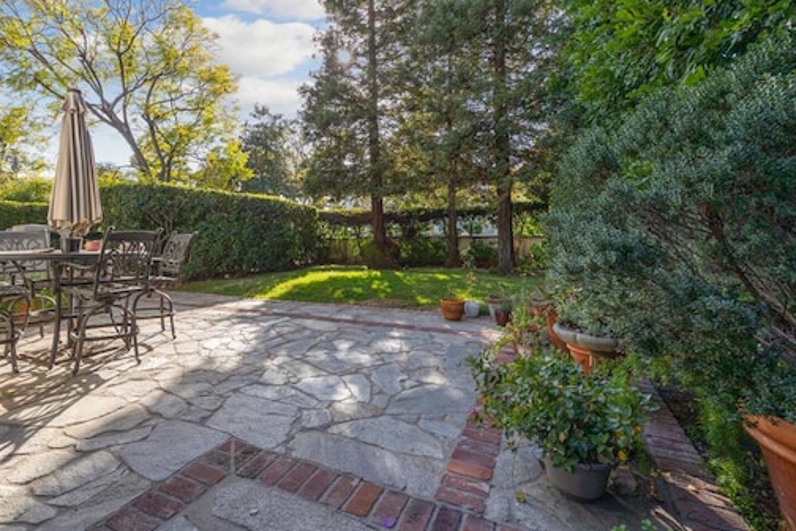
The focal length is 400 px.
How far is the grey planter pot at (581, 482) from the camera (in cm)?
170.2
